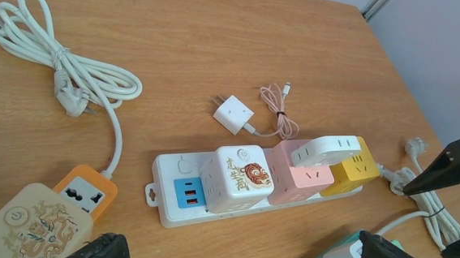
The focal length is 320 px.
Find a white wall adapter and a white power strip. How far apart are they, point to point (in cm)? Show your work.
White wall adapter: pixel (324, 150), depth ≈ 30.9 cm
White power strip: pixel (169, 166), depth ≈ 35.5 cm
Difference in the image plane ≈ 16.2 cm
Depth difference = 35.5 - 30.9 = 4.6 cm
Total distance = sqrt(difference in the image plane^2 + depth difference^2) = sqrt(16.2^2 + 4.6^2) = 16.8 cm
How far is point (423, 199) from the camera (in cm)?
53.4
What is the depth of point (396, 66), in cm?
82.6
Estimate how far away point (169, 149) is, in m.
0.399
